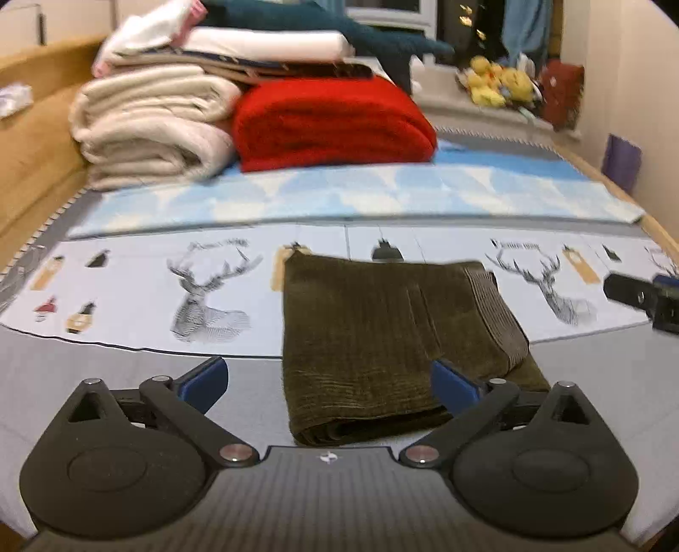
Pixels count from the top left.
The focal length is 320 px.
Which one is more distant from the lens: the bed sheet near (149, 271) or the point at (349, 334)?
The bed sheet near (149, 271).
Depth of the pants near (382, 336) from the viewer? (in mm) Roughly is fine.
384 millimeters.
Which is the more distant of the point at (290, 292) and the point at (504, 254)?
The point at (504, 254).
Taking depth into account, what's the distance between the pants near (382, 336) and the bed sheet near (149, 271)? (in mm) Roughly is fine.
485 millimeters.
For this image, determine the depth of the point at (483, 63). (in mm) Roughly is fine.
1225 millimeters.
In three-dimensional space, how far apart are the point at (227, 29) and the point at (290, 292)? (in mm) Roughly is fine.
946 millimeters.
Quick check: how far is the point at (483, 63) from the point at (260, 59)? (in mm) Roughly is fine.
1205 millimeters.
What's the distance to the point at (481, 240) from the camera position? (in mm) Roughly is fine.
649 millimeters.
